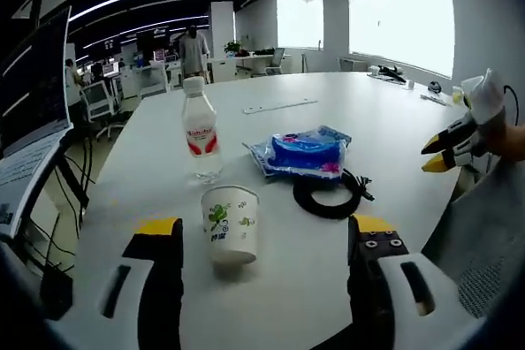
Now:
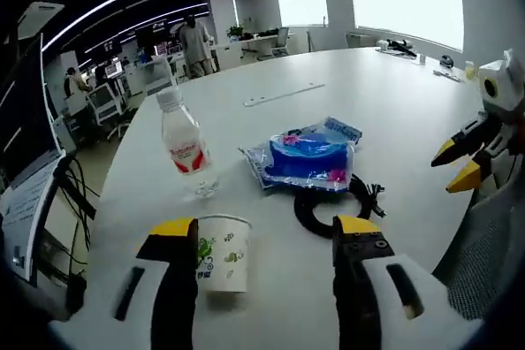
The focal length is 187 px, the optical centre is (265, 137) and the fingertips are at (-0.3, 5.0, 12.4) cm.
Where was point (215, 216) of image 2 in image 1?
[229, 187]
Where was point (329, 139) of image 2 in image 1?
[322, 142]
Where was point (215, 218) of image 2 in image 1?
[229, 188]
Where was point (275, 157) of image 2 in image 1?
[277, 151]
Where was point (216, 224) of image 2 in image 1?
[231, 193]
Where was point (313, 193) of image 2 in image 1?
[310, 180]
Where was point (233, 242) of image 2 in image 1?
[246, 210]
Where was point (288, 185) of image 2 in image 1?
[289, 173]
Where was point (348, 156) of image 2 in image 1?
[341, 152]
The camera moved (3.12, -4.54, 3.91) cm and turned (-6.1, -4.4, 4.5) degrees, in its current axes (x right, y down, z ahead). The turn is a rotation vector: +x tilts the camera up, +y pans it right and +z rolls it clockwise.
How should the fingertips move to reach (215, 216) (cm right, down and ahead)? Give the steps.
In image 1: (229, 187)
Lens distortion: too large to triangulate
Depth by eye ≈ 18.0 cm
Right of the camera ≈ -5.3 cm
Down from the camera ≈ 8.5 cm
Offset = (right, down, depth) - fingertips = (-5.3, 8.5, 18.0) - (-0.3, 5.0, 12.4) = (-5.0, 3.5, 5.6) cm
Between the fingers? no
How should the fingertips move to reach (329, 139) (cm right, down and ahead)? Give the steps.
In image 1: (322, 142)
Lens distortion: small
Corrected for the turn = (322, 142) rotated by (6.1, 4.4, -4.5) degrees = (338, 117)
Parallax in y = 117 - 139 = -22 px
Pixels from centre = 117 - 137 = -20 px
Depth = (focal length * move down - pixels from centre * move ahead) / parallax = (187 * (-4.54) - (-20) * 3.91) / (-22) = (-848.98 - (-78.2)) / (-22) = -770.78 / (-22) = 35.0 cm
Right of the camera ≈ 12.4 cm
Down from the camera ≈ 0.4 cm
Offset = (right, down, depth) - fingertips = (12.4, 0.4, 35.0) - (-0.3, 5.0, 12.4) = (12.7, -4.6, 22.6) cm
Between the fingers? no
